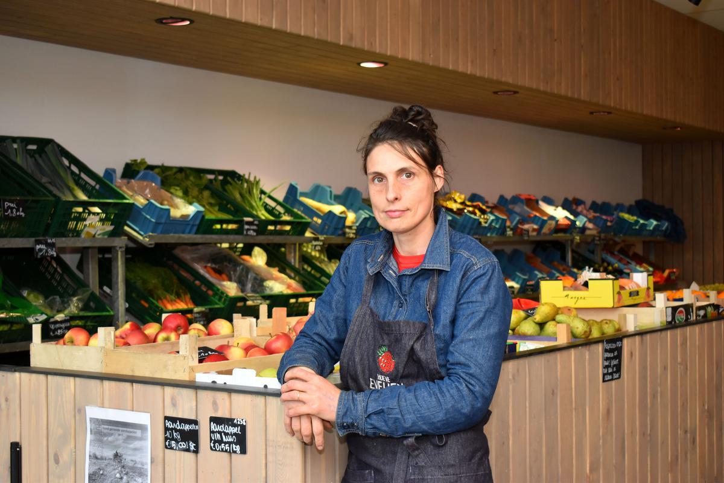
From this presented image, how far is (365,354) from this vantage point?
2.14 metres

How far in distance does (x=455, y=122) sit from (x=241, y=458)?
5044 millimetres

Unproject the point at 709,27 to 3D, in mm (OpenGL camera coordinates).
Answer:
(3160, 1946, -8094)

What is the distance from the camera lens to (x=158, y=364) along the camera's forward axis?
2.71m

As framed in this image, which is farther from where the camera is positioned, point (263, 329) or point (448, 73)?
point (448, 73)

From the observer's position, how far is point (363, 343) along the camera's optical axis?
2.14 meters

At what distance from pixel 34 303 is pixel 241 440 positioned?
6.05 feet

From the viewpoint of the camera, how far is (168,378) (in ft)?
8.75

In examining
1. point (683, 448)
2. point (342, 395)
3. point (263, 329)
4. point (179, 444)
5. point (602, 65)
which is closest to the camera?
point (342, 395)

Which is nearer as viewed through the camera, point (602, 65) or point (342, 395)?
point (342, 395)

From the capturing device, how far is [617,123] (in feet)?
25.3

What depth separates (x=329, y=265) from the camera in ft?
18.5

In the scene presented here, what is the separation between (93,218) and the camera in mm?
4000

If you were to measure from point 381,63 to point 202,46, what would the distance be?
99cm

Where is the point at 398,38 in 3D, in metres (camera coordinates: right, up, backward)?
(0.19, 1.06, -4.67)

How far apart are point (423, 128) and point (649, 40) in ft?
18.4

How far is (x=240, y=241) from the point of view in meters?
4.71

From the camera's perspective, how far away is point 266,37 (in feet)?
14.0

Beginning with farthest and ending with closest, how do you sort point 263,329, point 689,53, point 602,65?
point 689,53 > point 602,65 > point 263,329

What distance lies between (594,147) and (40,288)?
6352 mm

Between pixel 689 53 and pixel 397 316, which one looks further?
pixel 689 53

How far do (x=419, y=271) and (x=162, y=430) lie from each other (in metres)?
0.97

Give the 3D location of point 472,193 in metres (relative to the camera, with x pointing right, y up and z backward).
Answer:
(0.90, 0.39, -7.20)
